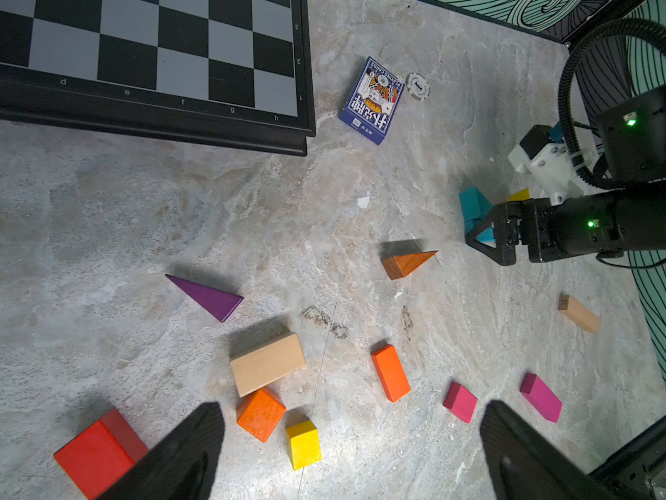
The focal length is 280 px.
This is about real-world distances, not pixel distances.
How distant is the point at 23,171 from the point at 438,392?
436mm

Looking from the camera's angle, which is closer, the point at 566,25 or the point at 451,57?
the point at 451,57

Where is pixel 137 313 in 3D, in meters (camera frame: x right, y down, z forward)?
(-0.162, 0.050, 0.244)

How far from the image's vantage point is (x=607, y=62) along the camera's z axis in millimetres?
548

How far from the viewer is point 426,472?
29.7 cm

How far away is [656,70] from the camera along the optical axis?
490 mm

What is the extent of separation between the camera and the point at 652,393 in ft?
1.488

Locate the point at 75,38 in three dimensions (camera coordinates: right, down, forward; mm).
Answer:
(-199, -154, 233)

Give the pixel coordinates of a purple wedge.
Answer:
(208, 296)

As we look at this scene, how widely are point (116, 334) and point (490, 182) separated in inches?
18.82

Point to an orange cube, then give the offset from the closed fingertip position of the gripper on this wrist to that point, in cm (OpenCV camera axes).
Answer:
(260, 414), offset (-6.4, 7.5, 13.8)

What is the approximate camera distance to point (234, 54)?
0.896ft

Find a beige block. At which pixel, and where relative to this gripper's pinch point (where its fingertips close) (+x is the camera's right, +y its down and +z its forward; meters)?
[267, 363], offset (-0.061, 0.038, 0.146)

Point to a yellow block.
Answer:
(303, 444)

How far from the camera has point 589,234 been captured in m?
0.266

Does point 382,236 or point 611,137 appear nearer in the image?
point 611,137

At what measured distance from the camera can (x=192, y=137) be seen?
0.916 ft

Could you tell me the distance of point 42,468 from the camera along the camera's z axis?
20.9cm

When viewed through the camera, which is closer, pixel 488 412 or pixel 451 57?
pixel 488 412

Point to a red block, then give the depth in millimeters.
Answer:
(100, 453), 197 millimeters

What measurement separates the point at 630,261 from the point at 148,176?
0.792m

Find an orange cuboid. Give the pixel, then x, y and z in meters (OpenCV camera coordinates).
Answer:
(390, 373), at (0.061, 0.123, 0.292)
